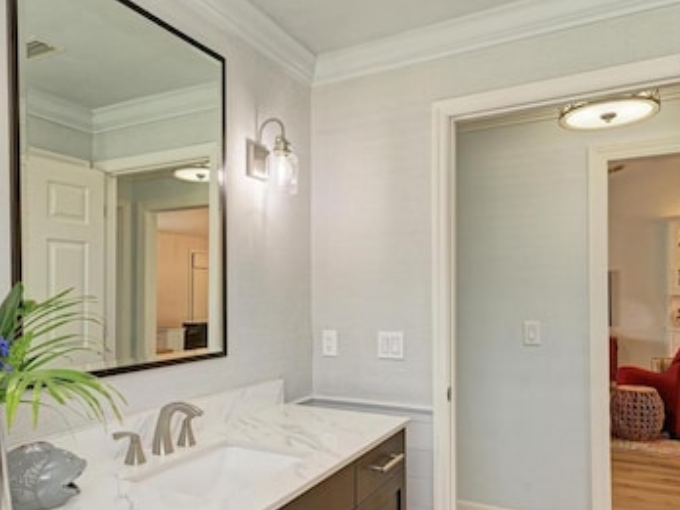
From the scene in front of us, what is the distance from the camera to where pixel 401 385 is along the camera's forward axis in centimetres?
231

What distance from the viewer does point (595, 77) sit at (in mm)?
2107

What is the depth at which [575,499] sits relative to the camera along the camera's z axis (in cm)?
293

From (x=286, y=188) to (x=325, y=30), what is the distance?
2.14ft

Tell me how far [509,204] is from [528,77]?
3.70 ft

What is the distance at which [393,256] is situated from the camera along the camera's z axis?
2.36 metres

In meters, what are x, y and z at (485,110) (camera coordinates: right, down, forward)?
(0.55, -0.55, 2.27)

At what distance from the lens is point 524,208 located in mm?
3213

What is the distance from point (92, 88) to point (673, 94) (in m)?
2.77

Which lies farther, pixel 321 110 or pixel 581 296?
pixel 581 296

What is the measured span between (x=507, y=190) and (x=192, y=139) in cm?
200

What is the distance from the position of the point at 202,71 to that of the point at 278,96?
0.46 metres

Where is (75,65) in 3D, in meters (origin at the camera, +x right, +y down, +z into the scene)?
(-0.70, -0.50, 1.44)

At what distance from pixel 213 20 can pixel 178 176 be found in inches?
22.9

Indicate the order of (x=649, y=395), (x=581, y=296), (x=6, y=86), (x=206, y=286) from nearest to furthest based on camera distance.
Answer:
1. (x=6, y=86)
2. (x=206, y=286)
3. (x=581, y=296)
4. (x=649, y=395)

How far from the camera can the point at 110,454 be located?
55.1 inches

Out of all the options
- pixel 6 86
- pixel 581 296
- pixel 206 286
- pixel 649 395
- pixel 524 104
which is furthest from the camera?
pixel 649 395

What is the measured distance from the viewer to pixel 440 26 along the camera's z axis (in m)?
2.29

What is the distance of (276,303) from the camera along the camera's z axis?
2242 millimetres

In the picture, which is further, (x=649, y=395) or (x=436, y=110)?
(x=649, y=395)

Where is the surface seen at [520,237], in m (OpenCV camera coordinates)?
(0.97, -0.09, 3.20)

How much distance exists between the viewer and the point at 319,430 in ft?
5.86

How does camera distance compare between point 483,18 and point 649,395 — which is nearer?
point 483,18
